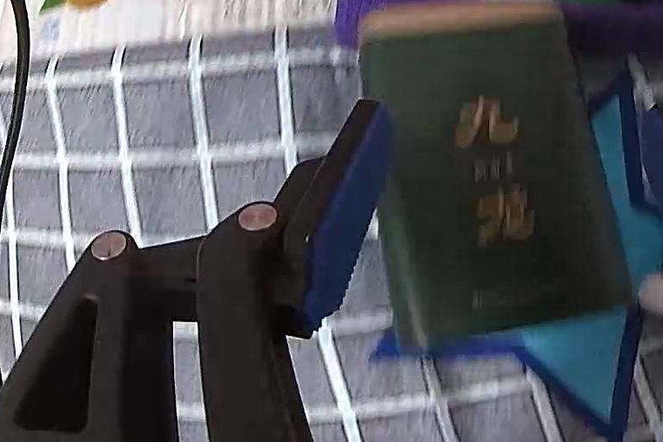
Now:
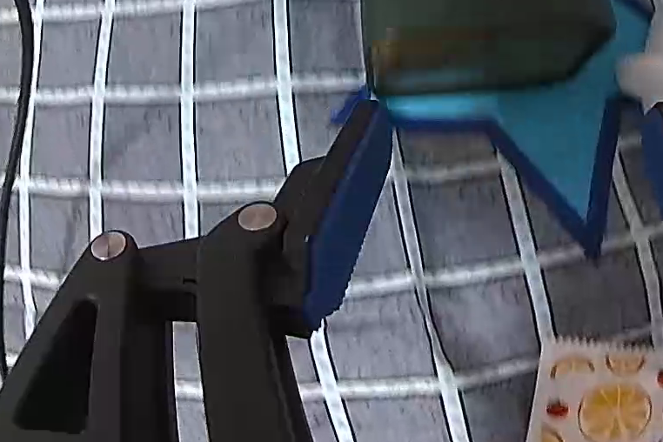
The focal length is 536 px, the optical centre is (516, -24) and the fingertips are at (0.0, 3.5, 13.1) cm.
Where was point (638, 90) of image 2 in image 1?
[657, 307]
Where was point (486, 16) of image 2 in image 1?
[511, 317]
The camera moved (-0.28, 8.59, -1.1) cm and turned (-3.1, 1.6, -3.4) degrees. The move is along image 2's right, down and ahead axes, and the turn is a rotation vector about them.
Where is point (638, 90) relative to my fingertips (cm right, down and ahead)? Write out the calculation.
Match in image 1: (657, 307)
Lens distortion: too large to triangulate
Depth: about 20.6 cm
Right of the camera: about 4.8 cm
Down from the camera: about 4.6 cm
From the fingertips = (right, down, depth) - fingertips = (4.8, 4.6, 20.6) - (0.0, 3.5, 13.1) = (4.8, 1.1, 7.5) cm
Between the fingers? no
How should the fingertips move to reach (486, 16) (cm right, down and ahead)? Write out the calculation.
Match in image 1: (511, 317)
Lens distortion: too large to triangulate
Depth: about 15.6 cm
Right of the camera = (x - centre x) * depth / focal length = (486 - 516) * 15.6 / 536 = -0.9 cm
Down from the camera = (y - centre y) * depth / focal length = (16 - (-24)) * 15.6 / 536 = 1.2 cm
From the fingertips = (right, down, depth) - fingertips = (-0.9, 1.2, 15.6) - (0.0, 3.5, 13.1) = (-0.9, -2.3, 2.5) cm
Between the fingers? no
